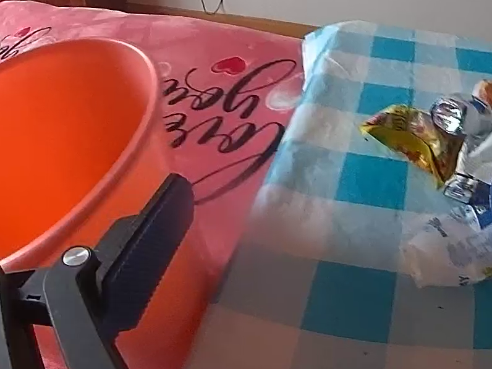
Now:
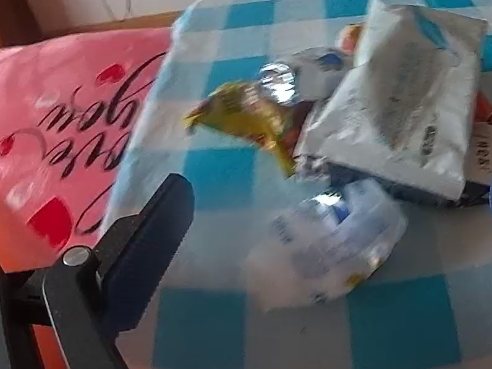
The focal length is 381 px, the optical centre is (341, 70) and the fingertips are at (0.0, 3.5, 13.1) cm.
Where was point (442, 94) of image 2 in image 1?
out of view
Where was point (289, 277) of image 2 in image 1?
[442, 262]
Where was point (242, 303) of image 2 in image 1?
[394, 280]
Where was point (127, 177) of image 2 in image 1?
[288, 162]
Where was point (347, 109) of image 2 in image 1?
out of view
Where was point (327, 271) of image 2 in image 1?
[470, 262]
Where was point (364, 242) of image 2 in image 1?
out of view
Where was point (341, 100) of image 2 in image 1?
out of view
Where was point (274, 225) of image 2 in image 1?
[430, 223]
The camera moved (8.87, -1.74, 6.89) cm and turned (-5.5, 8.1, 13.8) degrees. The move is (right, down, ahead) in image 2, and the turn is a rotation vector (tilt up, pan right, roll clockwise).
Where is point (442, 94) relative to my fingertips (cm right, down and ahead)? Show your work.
In image 1: out of view, so can't triangulate
Depth ≈ 22.6 cm
Right of the camera ≈ 6.2 cm
Down from the camera ≈ 1.5 cm
From the fingertips = (right, down, depth) - fingertips = (6.2, 1.5, 22.6) - (0.0, 3.5, 13.1) = (6.2, -2.0, 9.5) cm
Between the fingers? no
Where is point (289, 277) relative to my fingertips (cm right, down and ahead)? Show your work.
In image 1: (442, 262)
Lens distortion: too large to triangulate
Depth ≈ 17.4 cm
Right of the camera ≈ -2.7 cm
Down from the camera ≈ 10.7 cm
From the fingertips = (right, down, depth) - fingertips = (-2.7, 10.7, 17.4) - (0.0, 3.5, 13.1) = (-2.7, 7.2, 4.3) cm
Between the fingers? no
